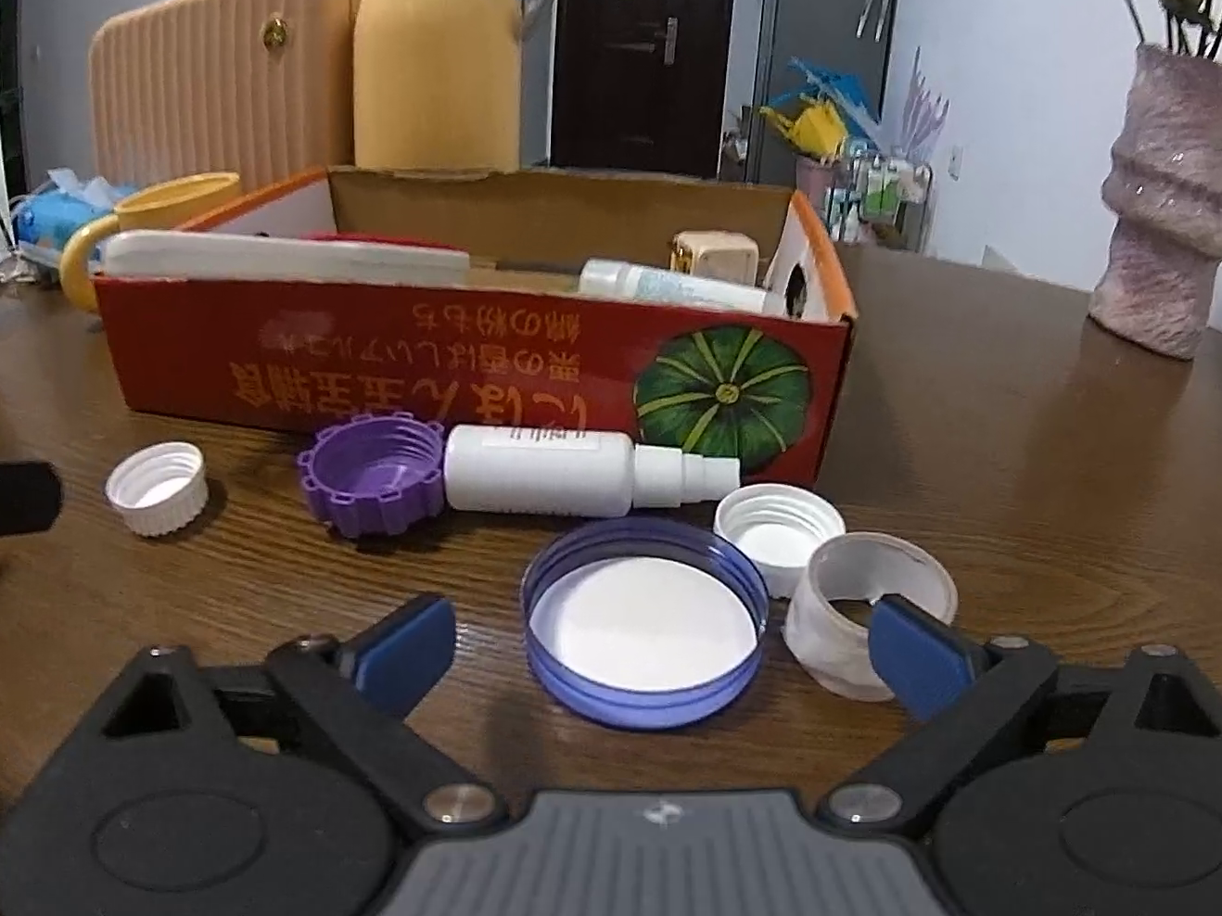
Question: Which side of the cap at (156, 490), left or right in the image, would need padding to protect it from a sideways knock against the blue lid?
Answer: right

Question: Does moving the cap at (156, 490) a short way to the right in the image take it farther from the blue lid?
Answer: no

